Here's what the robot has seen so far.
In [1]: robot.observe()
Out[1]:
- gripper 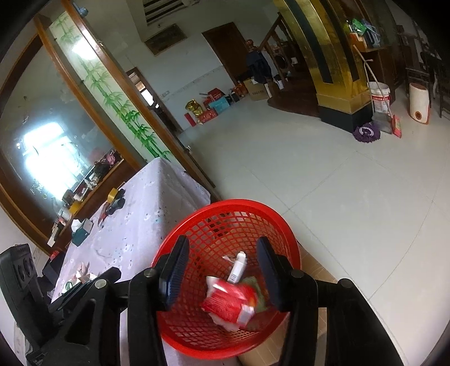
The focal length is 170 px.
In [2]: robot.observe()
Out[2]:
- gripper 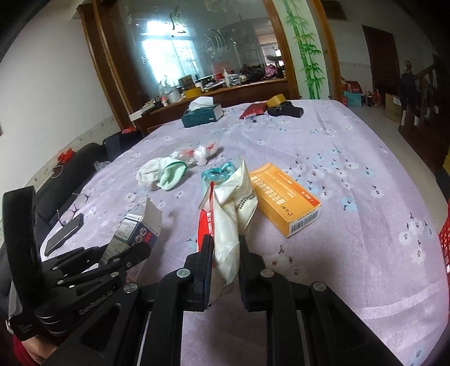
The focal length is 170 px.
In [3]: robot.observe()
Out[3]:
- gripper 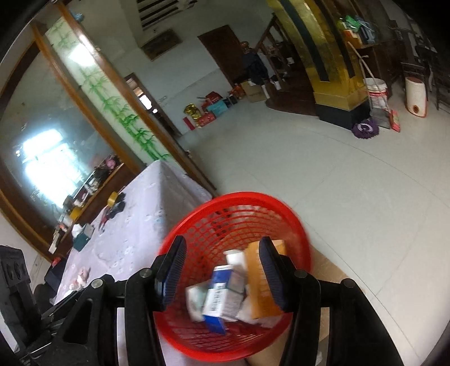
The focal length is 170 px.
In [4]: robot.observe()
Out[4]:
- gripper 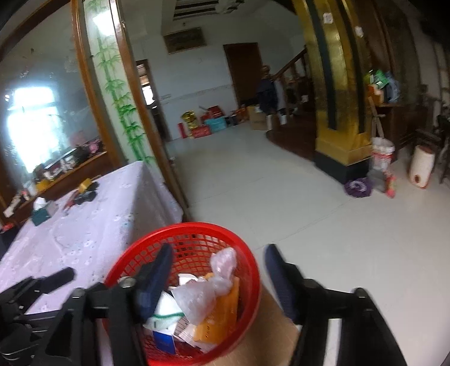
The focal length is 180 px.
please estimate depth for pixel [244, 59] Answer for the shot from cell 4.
Approx. 398.1 centimetres.

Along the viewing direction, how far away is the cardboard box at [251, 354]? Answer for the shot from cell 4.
Approx. 19.9 centimetres.

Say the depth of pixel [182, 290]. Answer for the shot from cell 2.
Approx. 7.0 centimetres.

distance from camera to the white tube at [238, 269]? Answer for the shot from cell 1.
Approx. 26.4 centimetres.

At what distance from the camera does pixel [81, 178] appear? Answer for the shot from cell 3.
Approx. 95.9 centimetres.

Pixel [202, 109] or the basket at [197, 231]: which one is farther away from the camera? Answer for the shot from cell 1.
Pixel [202, 109].

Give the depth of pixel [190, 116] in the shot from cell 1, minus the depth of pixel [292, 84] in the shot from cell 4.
132.9 centimetres.

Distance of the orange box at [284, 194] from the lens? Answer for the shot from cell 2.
Approx. 17.9 centimetres.

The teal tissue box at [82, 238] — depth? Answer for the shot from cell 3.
Approx. 61.4 centimetres.

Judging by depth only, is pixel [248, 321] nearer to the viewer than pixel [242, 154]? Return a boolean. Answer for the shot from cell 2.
True

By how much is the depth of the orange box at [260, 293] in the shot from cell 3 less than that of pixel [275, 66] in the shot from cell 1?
203.2 centimetres.

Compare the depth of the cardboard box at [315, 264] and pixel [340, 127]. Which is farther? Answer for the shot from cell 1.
Pixel [340, 127].

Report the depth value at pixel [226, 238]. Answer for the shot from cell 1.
Approx. 28.0 centimetres.

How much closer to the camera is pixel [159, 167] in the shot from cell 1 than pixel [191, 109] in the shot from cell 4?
351.0 centimetres.

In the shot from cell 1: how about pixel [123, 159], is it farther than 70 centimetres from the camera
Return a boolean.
True

